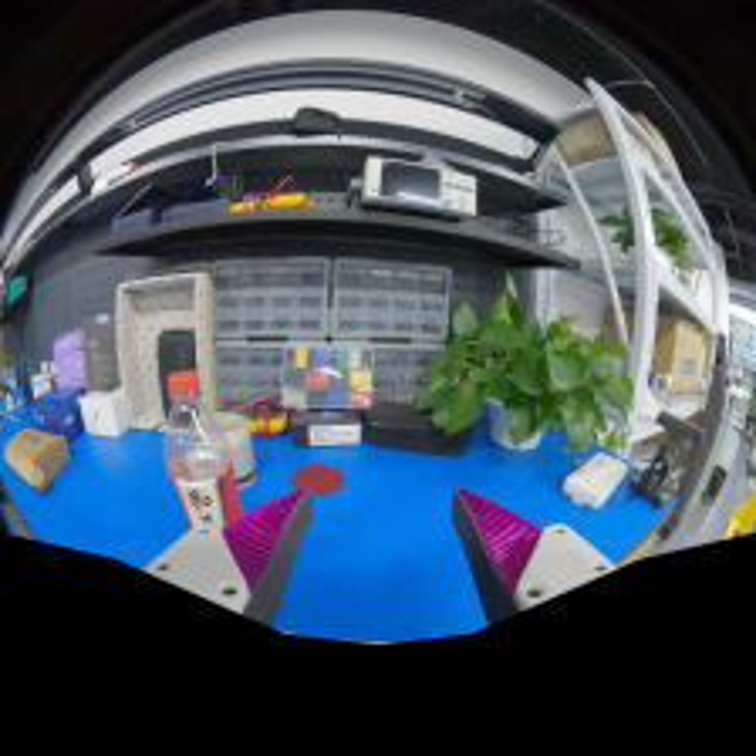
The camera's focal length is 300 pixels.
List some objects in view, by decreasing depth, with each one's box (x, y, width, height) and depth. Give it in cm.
- black case: [364, 402, 108, 54], 55.6 cm
- red round coaster: [294, 466, 50, 30], 45.7 cm
- green potted plant: [415, 273, 219, 179], 41.3 cm
- white small box: [564, 452, 64, 58], 39.4 cm
- white jar: [213, 412, 43, 71], 39.3 cm
- plastic bottle with red cap: [165, 371, 78, 159], 19.4 cm

